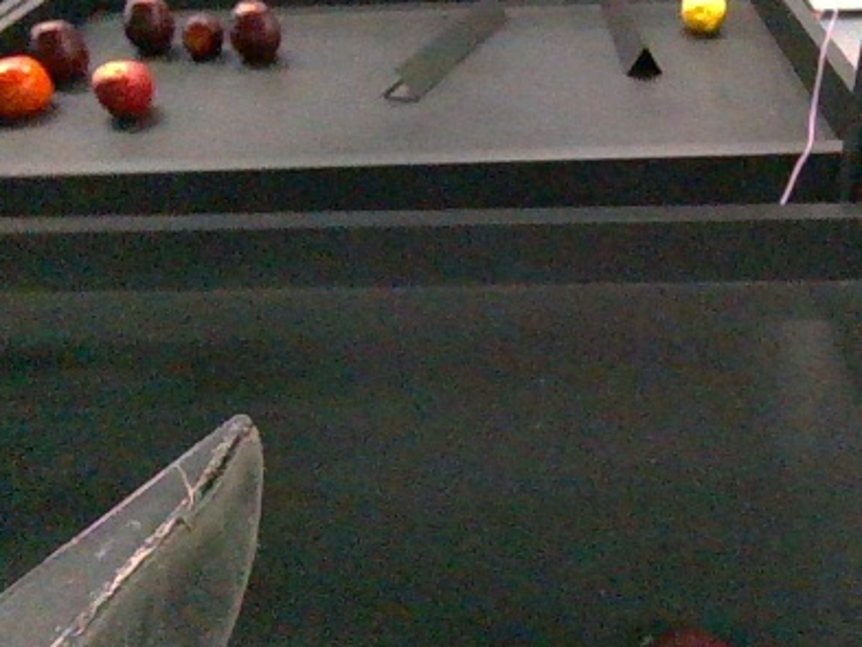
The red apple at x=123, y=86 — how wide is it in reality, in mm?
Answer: I'd say 76 mm.
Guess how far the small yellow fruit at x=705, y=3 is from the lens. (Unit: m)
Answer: Its depth is about 1.321 m.
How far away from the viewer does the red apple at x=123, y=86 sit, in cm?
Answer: 113.9 cm or so.
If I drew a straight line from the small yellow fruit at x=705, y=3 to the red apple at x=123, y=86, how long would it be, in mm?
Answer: It comes to 831 mm.
